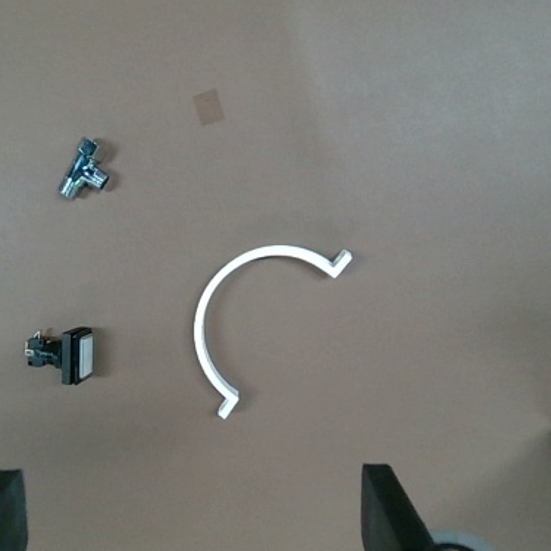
by how far is the white curved strip located at column 334, row 268 above or below the gripper axis in the wrist cam image
In millimetres, please.
up 26 mm
Left or right of the gripper: the white curved strip located at column 334, row 268?
right
The white curved strip located at column 334, row 268: how far in front of the fingers, along the direction the hand points, in millimetres?
371 mm
